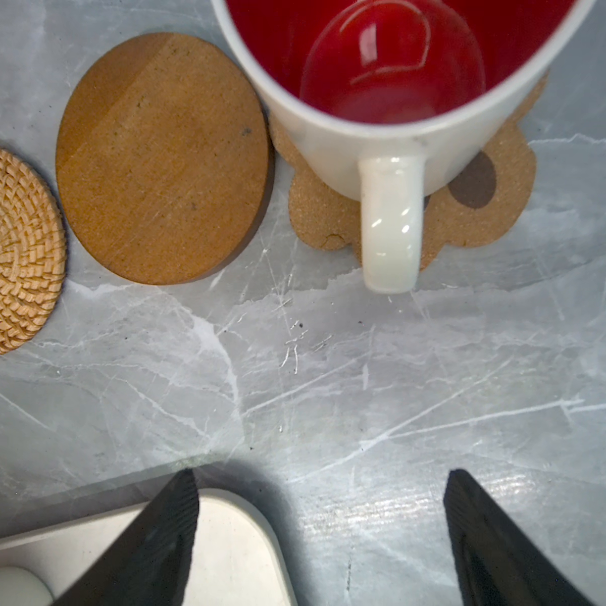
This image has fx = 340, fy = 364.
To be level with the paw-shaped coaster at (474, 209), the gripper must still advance 0.082m.
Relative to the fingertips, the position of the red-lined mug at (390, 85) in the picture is higher.
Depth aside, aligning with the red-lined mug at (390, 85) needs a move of 0.030m right and 0.097m up.
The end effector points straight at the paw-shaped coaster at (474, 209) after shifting 0.065m right and 0.052m up.
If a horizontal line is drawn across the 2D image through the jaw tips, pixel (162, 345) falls above it.
